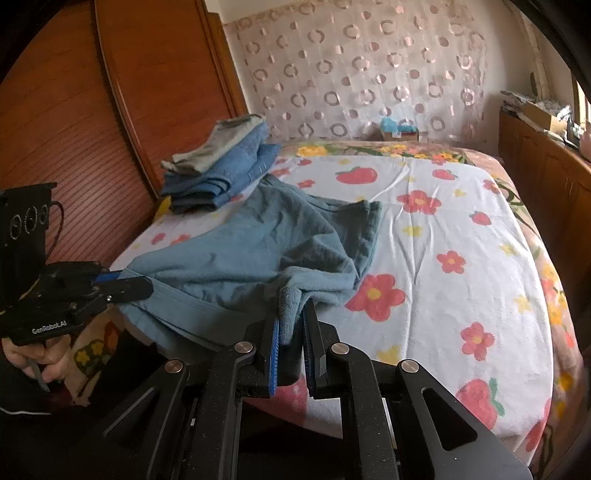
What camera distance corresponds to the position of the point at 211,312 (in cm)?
15.6

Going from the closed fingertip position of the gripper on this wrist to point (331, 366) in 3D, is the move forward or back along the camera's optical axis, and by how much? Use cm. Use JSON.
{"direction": "back", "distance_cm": 5.5}

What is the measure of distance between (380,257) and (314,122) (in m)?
2.101

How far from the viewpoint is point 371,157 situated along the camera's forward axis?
0.446 m

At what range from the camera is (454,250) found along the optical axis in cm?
20.8

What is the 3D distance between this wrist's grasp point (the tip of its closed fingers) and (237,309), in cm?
4.9

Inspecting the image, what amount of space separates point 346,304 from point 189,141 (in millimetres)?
1103

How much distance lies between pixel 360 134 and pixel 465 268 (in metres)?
2.037

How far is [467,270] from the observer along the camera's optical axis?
185 millimetres

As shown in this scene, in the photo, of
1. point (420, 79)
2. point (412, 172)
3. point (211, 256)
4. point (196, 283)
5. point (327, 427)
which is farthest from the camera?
point (420, 79)

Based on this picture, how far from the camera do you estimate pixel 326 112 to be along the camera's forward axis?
6.045 ft

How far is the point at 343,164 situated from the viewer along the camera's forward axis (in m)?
0.441

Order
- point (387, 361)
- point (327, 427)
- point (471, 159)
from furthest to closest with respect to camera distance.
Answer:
point (471, 159)
point (387, 361)
point (327, 427)

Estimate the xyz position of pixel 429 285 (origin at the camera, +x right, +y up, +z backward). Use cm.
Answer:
(13.5, -4.0, -18.8)

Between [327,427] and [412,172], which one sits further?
[412,172]

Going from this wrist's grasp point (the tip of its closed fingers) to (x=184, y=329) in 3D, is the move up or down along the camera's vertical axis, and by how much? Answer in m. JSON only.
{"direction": "down", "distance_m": 0.026}

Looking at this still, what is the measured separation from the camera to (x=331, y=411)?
0.424 ft

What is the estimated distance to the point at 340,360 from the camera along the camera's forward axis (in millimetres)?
73

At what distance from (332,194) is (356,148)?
1090 mm

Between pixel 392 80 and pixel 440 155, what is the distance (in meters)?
0.974

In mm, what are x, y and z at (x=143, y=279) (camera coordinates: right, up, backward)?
(-117, -28, -155)

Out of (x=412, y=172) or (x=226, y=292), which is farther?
(x=412, y=172)

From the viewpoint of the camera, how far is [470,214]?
24.2 cm

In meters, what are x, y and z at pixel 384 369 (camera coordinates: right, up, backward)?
(0.034, -0.045, -0.068)

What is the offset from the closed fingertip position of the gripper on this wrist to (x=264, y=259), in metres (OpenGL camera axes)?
(-0.027, 0.022, -0.102)

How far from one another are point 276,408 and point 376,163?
44.1 cm

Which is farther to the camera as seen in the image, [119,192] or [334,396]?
[119,192]
